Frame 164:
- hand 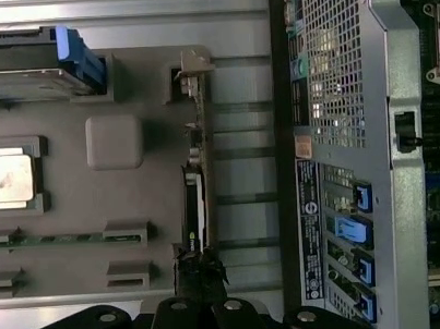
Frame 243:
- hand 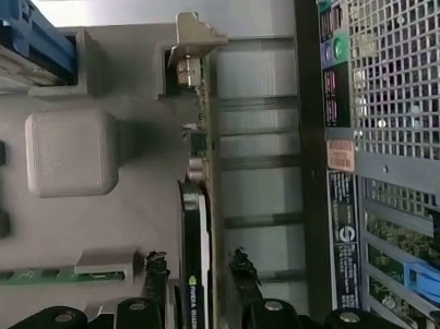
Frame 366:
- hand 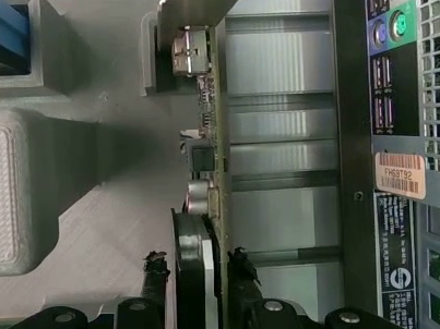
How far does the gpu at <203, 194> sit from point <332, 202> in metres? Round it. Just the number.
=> 0.11
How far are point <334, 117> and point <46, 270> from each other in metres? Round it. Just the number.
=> 0.16
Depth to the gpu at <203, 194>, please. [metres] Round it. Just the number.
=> 0.14
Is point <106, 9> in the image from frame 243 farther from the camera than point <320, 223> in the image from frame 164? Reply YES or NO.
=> NO.
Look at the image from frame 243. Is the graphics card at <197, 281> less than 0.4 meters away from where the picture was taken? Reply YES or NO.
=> YES.
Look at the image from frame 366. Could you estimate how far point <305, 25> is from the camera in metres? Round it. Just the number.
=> 0.22
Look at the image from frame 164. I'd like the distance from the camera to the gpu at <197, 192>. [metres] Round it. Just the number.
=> 0.29
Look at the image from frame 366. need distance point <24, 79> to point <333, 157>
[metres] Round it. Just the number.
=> 0.15
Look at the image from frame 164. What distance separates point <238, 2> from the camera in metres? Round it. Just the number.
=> 0.37
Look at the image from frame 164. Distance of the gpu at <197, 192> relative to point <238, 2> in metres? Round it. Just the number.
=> 0.18
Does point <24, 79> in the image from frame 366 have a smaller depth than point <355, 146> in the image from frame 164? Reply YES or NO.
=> YES.
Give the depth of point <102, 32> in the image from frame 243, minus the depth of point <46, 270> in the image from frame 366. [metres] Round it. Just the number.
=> 0.06
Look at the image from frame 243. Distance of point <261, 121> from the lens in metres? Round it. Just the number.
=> 0.29
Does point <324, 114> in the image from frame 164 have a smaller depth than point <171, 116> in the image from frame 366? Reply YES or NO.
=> NO.
